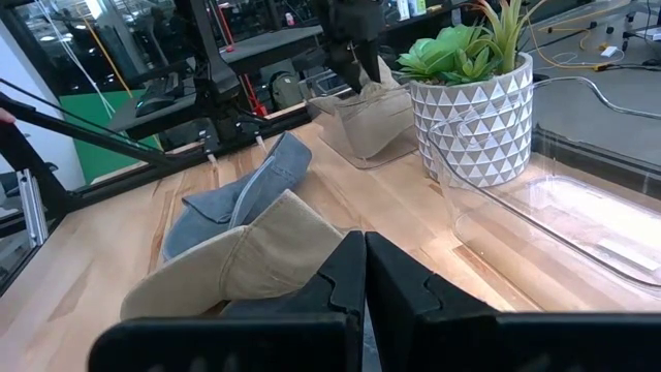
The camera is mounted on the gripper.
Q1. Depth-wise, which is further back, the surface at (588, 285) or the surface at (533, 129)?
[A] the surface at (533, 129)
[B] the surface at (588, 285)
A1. [A] the surface at (533, 129)

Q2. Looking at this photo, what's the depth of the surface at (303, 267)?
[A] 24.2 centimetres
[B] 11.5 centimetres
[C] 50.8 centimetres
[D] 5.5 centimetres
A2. [A] 24.2 centimetres

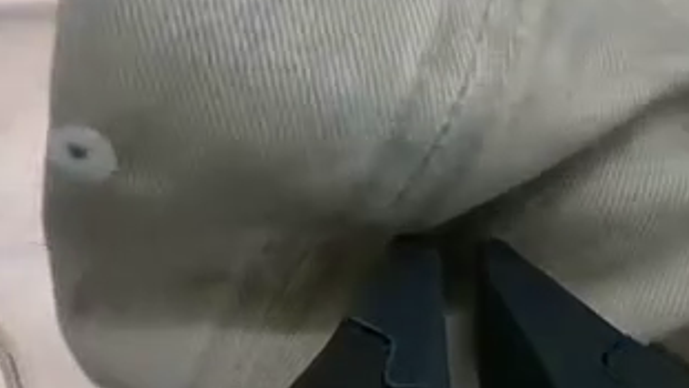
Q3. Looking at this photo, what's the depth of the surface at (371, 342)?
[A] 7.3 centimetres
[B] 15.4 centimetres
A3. [A] 7.3 centimetres

